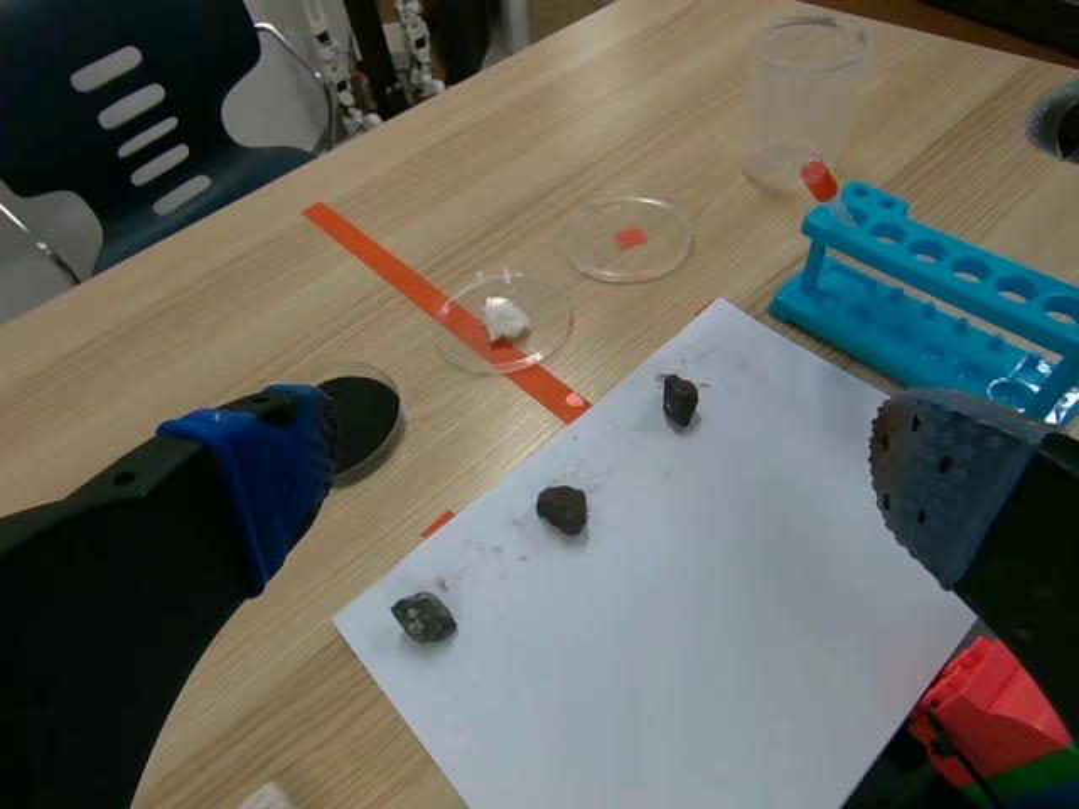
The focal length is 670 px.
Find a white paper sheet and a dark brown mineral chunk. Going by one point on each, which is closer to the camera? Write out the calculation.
White paper sheet: at (729, 649), depth ≈ 29.3 cm
Dark brown mineral chunk: at (560, 504), depth ≈ 32.9 cm
Compare the depths: 29.3 < 32.9
Answer: white paper sheet
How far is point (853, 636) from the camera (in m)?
0.291
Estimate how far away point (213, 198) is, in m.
1.107
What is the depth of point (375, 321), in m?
0.451
